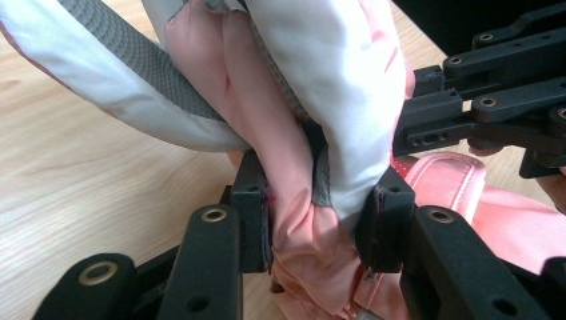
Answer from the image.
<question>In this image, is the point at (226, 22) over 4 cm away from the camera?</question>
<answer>yes</answer>
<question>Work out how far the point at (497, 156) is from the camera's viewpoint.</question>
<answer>31.3 cm</answer>
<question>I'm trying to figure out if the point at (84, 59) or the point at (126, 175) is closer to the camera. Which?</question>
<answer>the point at (84, 59)</answer>
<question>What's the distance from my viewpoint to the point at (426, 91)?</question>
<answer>12.4 cm</answer>
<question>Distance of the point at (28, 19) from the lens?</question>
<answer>6.2 cm</answer>
